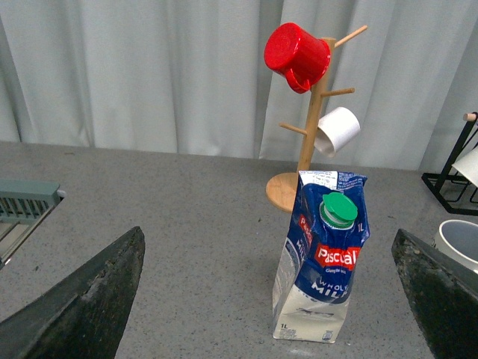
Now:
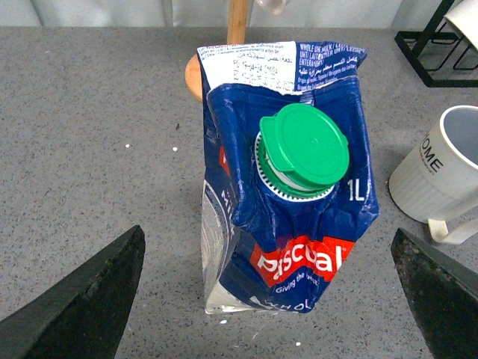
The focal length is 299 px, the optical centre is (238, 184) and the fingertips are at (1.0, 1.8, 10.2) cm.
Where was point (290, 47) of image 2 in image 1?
[334, 173]
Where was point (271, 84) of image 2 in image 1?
[327, 186]
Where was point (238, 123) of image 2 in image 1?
[314, 196]
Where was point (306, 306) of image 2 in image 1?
[340, 289]
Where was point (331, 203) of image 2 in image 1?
[351, 233]
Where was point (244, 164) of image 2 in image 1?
[316, 210]
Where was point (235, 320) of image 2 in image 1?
[293, 346]
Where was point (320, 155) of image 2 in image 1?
[345, 209]
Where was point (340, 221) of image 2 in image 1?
[354, 240]
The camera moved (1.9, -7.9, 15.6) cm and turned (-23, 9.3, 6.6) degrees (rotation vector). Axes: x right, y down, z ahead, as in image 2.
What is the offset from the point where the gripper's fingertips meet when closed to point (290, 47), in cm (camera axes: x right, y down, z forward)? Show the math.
In image 1: (334, 173)
Lens distortion: small, but there's too little parallax to triangulate reliably
Estimated depth: about 11.5 cm
Right of the camera = (x - centre x) * depth / focal length = (290 - 238) * 11.5 / 299 = 2.0 cm
Down from the camera = (y - centre y) * depth / focal length = (47 - 184) * 11.5 / 299 = -5.3 cm
From the fingertips = (right, down, depth) - fingertips = (2.0, -5.3, 11.5) - (1.0, 1.8, 10.2) = (1.0, -7.1, 1.3) cm
Between the fingers? no
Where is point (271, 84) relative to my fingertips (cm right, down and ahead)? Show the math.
In image 1: (327, 186)
Lens distortion: small, but there's too little parallax to triangulate reliably
Estimated depth: about 10.8 cm
Right of the camera = (x - centre x) * depth / focal length = (271 - 238) * 10.8 / 299 = 1.2 cm
Down from the camera = (y - centre y) * depth / focal length = (84 - 184) * 10.8 / 299 = -3.6 cm
From the fingertips = (right, down, depth) - fingertips = (1.2, -3.6, 10.8) - (1.0, 1.8, 10.2) = (0.2, -5.4, 0.6) cm
Between the fingers? no
